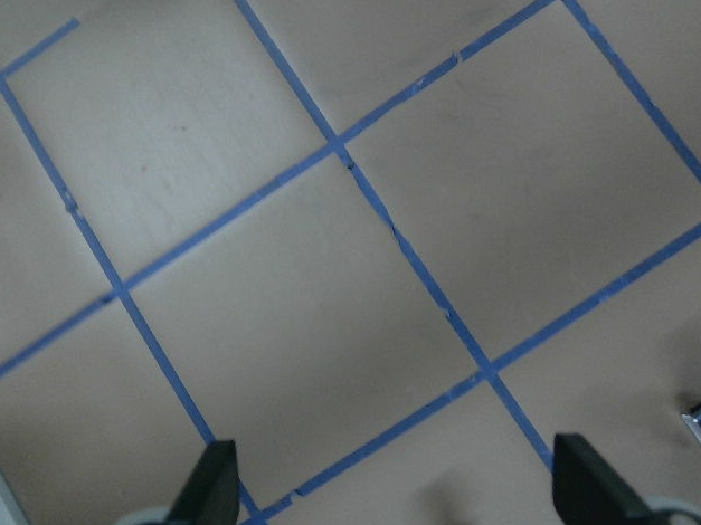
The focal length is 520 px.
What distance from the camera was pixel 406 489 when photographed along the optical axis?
440 millimetres

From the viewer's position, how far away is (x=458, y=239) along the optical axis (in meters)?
0.45

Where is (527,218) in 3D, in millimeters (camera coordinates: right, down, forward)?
(151, -38, 445)

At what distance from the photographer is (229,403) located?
462mm

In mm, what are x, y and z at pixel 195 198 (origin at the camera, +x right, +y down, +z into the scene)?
(-143, -59, 480)

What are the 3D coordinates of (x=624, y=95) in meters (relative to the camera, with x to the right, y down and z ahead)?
(0.235, -0.143, 0.443)

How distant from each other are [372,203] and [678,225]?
256mm

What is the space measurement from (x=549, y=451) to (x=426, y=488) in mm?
107

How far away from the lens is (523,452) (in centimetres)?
43.1

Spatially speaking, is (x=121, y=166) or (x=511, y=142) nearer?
(x=511, y=142)

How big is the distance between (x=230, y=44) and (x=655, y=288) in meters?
0.43

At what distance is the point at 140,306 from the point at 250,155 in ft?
0.56

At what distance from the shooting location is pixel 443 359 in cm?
44.4

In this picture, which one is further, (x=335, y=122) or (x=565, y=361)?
(x=335, y=122)

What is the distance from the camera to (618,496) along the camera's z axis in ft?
0.36

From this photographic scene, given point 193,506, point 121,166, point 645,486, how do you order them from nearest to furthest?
point 193,506
point 645,486
point 121,166

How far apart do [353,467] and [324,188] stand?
0.24 m

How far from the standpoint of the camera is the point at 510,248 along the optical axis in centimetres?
44.5

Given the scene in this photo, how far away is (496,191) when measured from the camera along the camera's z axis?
449mm

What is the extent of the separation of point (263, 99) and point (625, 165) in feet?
1.06

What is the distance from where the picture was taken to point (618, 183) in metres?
0.44

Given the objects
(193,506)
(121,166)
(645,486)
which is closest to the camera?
(193,506)
